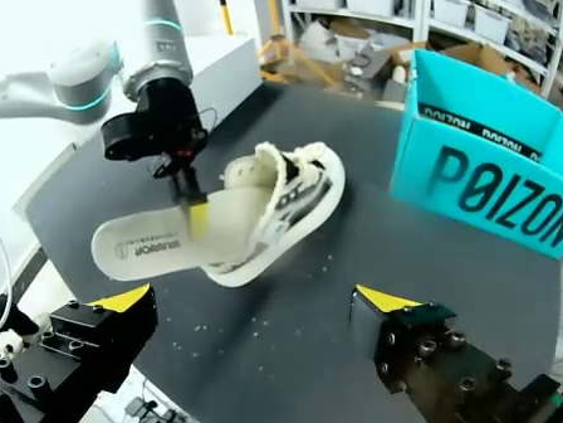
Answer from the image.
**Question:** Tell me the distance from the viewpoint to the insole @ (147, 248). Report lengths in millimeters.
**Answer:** The insole @ (147, 248) is at a depth of 241 mm.

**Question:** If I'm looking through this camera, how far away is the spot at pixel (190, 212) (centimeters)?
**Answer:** The distance from the camera to the spot at pixel (190, 212) is 26.6 cm.

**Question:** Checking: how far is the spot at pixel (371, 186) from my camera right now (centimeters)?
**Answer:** The spot at pixel (371, 186) lies at roughly 42.2 cm from the camera.

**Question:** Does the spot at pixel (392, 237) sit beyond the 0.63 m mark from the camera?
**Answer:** No.

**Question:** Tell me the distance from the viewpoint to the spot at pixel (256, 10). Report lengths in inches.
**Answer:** Seen from the camera, the spot at pixel (256, 10) lies at a depth of 71.3 in.

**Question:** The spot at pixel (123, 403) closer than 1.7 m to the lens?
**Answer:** Yes.

